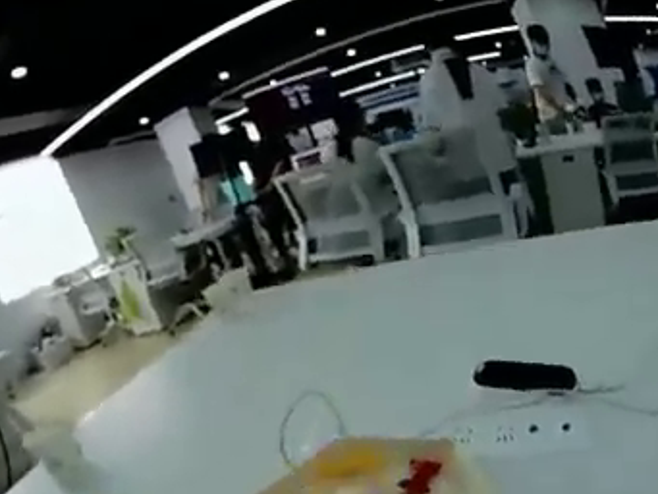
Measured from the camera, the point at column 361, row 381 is 49.7 cm away.
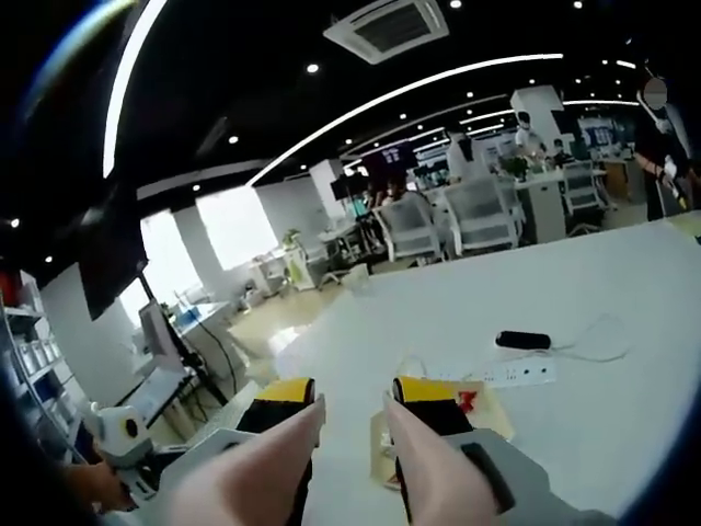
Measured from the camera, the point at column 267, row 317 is 342.7 cm away.
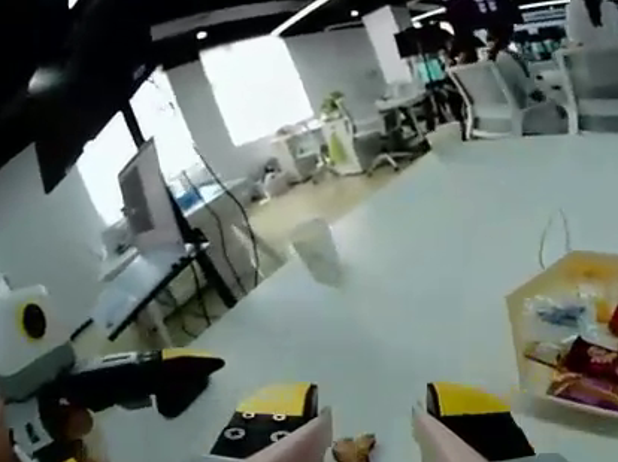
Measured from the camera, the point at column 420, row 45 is 310.8 cm away.
